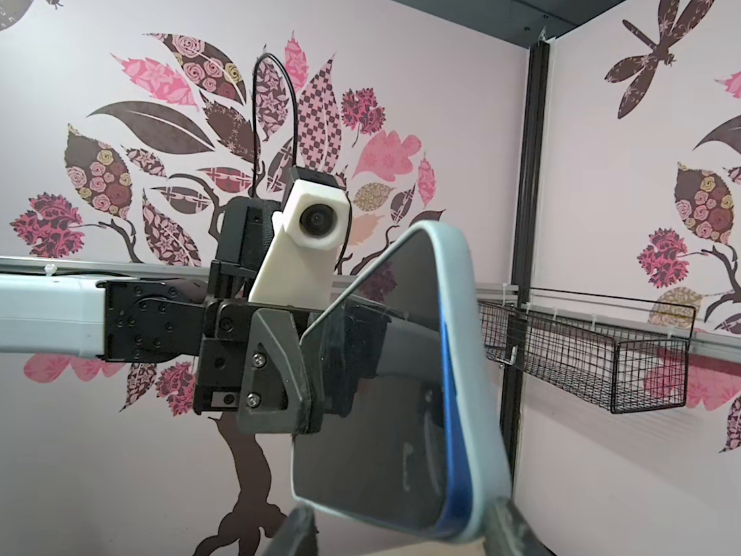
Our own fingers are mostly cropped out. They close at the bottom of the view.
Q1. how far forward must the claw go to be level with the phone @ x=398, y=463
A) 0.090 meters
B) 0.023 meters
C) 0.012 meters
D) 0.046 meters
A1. B

